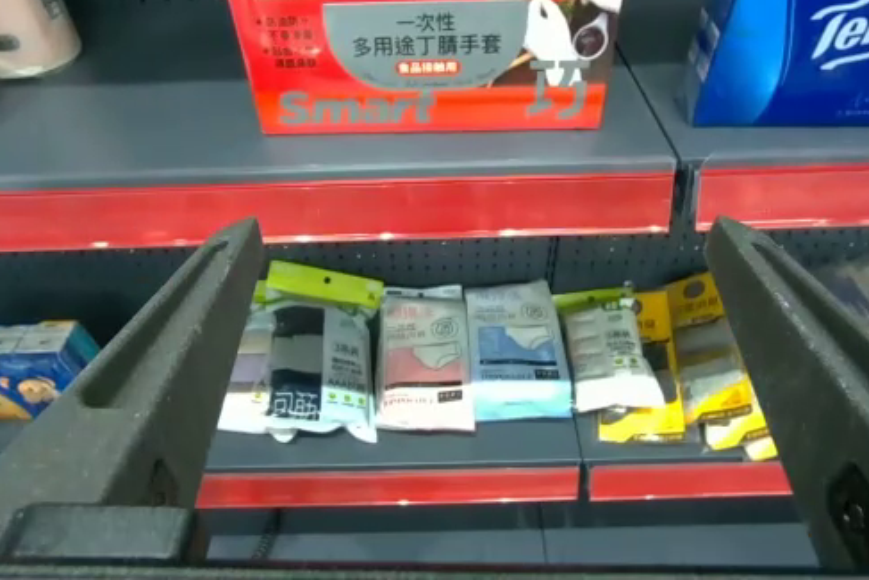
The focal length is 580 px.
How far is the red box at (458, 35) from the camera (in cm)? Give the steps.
True size ≈ 23.7 cm
Edges: (238, 35), (612, 35)
Size in pixels = 612 - 238 = 374 px
Depth = focal length * true size / size in pixels = 580 * 23.7 / 374 = 36.8 cm
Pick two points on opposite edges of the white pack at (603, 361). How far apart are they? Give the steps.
True size ≈ 9.5 cm
Edges: (573, 369), (640, 352)
Size in pixels = sqrt((640 - 573)^2 + (369 - 352)^2) = 69 px
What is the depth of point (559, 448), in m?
0.703
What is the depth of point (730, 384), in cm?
72.3
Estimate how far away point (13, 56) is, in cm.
47.4
